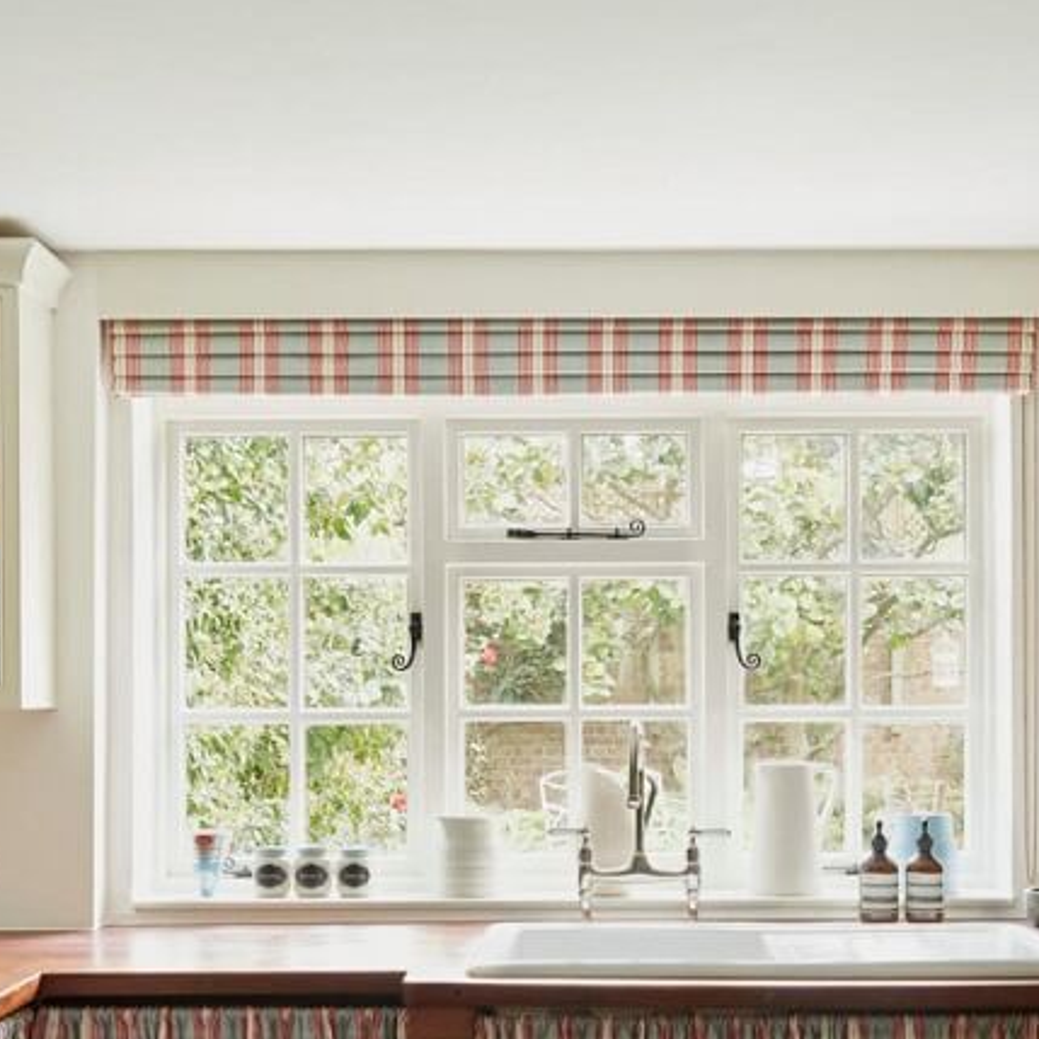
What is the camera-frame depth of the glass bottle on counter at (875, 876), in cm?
335.5
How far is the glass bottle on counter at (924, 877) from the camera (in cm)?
335.2
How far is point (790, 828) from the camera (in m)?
3.438
